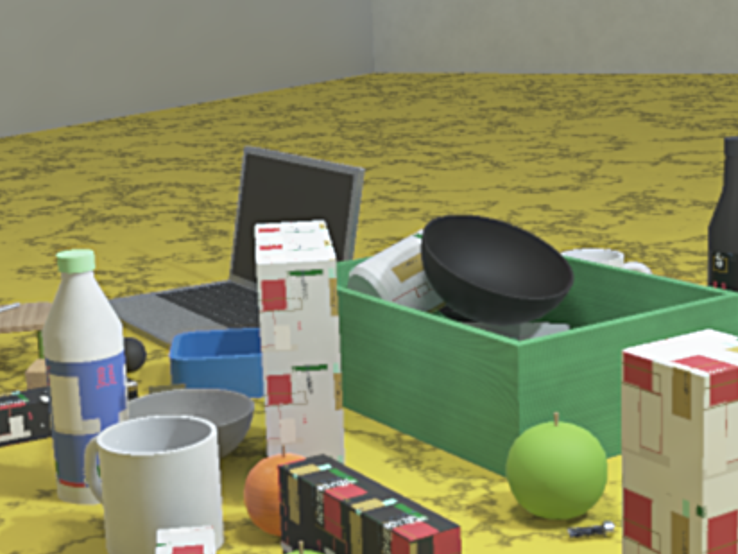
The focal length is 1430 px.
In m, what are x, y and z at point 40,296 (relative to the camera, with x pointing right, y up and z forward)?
(-0.453, -0.027, 1.952)

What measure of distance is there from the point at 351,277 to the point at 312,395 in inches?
13.10

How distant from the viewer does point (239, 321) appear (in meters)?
1.717

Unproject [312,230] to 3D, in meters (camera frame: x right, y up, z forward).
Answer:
(-0.049, 0.040, 1.235)

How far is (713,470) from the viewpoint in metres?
0.845

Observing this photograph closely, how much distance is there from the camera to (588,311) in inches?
57.90

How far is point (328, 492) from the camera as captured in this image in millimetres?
955

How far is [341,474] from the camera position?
3.239 ft

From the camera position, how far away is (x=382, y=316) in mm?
1330

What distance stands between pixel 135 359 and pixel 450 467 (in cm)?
45.3

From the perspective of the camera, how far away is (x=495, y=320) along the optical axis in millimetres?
1347

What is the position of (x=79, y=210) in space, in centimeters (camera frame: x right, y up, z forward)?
(-53.7, 12.3, 263.9)

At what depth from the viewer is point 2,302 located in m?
1.930

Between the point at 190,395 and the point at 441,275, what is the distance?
26.1 cm

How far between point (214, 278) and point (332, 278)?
3.015 ft

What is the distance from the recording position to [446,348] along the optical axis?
125.1 centimetres
